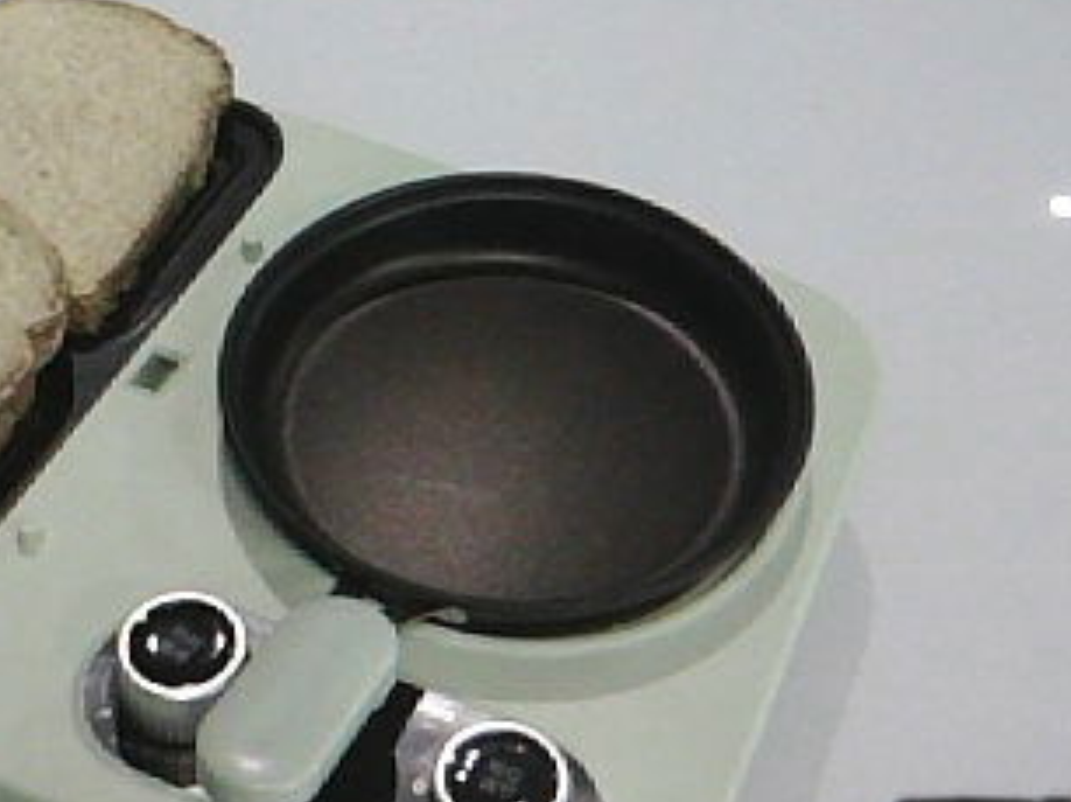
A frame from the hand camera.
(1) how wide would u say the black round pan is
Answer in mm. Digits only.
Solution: 161
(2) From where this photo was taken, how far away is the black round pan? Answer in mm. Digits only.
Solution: 499
